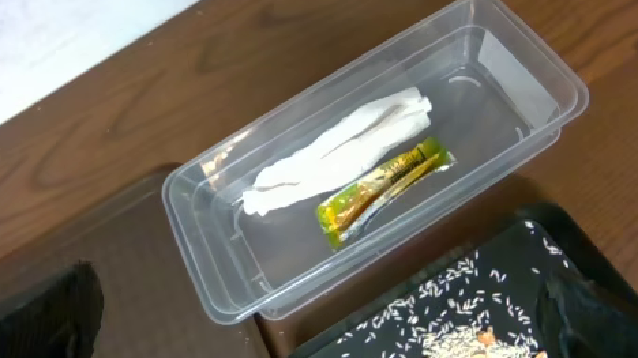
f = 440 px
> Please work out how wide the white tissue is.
Roughly 0.051 metres
